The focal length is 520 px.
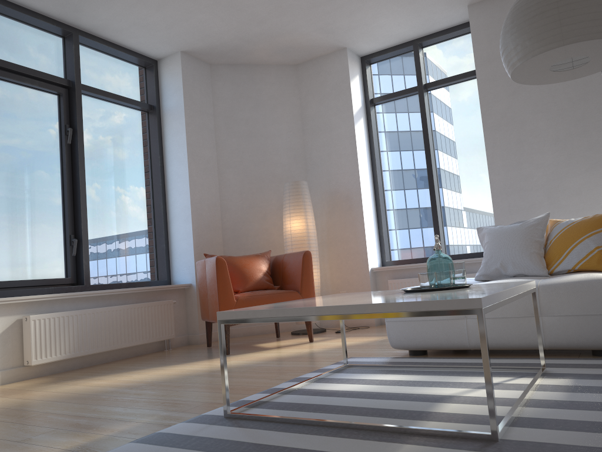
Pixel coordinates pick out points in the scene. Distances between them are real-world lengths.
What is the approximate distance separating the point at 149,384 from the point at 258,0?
130 inches

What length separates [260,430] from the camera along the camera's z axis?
1917 millimetres

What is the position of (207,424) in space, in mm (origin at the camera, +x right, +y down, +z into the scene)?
(-368, 784, 2061)

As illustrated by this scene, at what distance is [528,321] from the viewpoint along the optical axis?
2895mm

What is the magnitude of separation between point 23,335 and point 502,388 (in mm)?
3280

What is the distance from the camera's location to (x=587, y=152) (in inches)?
173

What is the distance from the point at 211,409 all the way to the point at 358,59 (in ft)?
15.0

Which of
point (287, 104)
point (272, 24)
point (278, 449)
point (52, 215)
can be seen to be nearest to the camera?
point (278, 449)

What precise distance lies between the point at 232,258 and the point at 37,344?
1697mm

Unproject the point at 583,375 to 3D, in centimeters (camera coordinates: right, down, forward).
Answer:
(127, 67, 234)

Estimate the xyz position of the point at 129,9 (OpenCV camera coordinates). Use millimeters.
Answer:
(-1492, -1880, 4524)

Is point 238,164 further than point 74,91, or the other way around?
point 238,164

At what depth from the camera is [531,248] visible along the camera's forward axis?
3.50m

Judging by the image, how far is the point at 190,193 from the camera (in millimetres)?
5268

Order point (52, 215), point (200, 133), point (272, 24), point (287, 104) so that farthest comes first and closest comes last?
1. point (287, 104)
2. point (200, 133)
3. point (272, 24)
4. point (52, 215)

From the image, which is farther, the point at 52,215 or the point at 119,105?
the point at 119,105

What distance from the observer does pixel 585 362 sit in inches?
103

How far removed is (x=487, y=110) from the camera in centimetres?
485

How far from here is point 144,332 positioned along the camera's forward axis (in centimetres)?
460

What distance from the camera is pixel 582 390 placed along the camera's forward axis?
81.9 inches

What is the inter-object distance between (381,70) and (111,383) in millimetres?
4371

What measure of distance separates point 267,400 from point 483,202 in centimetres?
368

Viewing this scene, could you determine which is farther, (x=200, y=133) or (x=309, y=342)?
(x=200, y=133)
